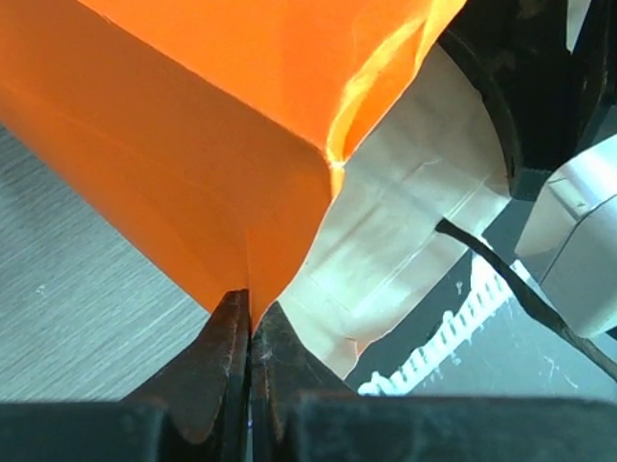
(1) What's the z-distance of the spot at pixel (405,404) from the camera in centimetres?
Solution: Depth: 3.4 cm.
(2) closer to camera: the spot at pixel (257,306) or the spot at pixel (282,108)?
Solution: The spot at pixel (282,108), by the look of it.
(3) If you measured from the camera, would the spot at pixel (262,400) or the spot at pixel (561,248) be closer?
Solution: The spot at pixel (262,400), by the look of it.
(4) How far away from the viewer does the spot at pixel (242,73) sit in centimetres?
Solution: I'd estimate 10.0 cm.
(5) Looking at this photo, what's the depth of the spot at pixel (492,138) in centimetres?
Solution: The camera is 21.9 cm from the spot at pixel (492,138).
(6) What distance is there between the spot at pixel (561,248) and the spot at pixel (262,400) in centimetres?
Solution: 6.7 cm or so.
